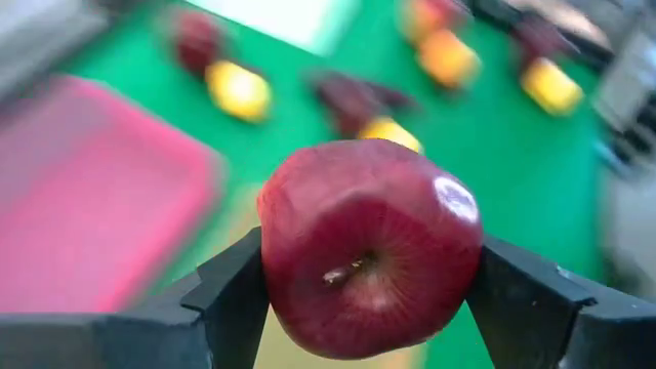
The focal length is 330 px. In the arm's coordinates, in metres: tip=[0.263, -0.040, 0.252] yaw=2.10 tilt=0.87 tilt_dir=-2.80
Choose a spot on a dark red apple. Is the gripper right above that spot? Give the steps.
Dark red apple: at (369, 246)
Spot straight below the gripper: (361, 245)
Offset right in the picture ≈ -0.007 m (measured in the arm's xy plane; from this camera angle, the point appears right of the landing spot)
Offset up in the picture ≈ -0.011 m
Picture right, in the arm's axes = (cos(yaw), sin(yaw)) = (cos(2.10), sin(2.10)) = (-0.505, 0.863)
Picture up, in the arm's axes = (-sin(yaw), cos(yaw)) = (-0.863, -0.505)
Move = offset right · picture right + offset up · picture up = -0.007 · (-0.505, 0.863) + (-0.011) · (-0.863, -0.505) = (0.013, 0.000) m
Target = tip + move = (0.263, -0.040) + (0.013, 0.000) = (0.276, -0.040) m
Distance to move = √(0.013² + 0.000²) = 0.013 m
Lined up (within 0.02 m)? 0.013 < 0.02, so yes
